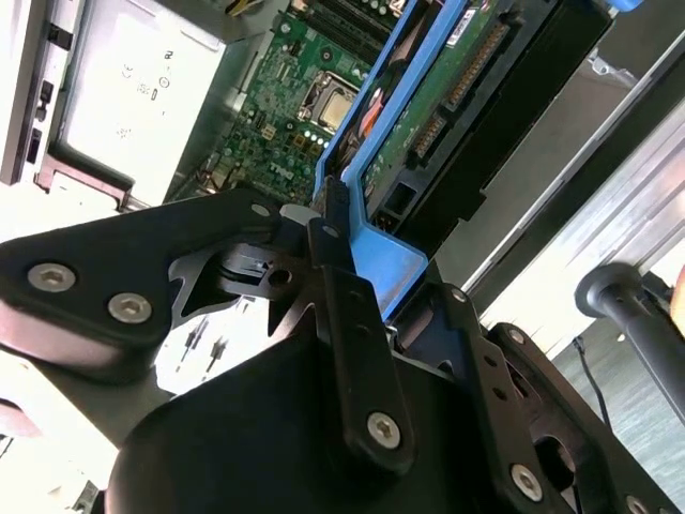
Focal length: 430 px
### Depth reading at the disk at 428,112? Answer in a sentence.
In this image, the depth of the disk at 428,112 is roughly 0.125 m.

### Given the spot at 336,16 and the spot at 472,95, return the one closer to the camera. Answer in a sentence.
Of the spot at 336,16 and the spot at 472,95, the one in front from the camera's view is the spot at 472,95.

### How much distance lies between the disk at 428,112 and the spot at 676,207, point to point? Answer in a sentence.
The actual distance between the disk at 428,112 and the spot at 676,207 is close to 0.510 m.

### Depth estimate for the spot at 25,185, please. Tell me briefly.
The depth of the spot at 25,185 is 0.294 m.

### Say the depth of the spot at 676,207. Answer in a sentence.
In camera coordinates, the spot at 676,207 has a depth of 0.484 m.

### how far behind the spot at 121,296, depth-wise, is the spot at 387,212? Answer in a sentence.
The front-to-back separation from the spot at 121,296 back to the spot at 387,212 is 0.066 m.

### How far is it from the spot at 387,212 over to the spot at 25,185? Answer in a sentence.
distance from the spot at 387,212 to the spot at 25,185 is roughly 0.286 m

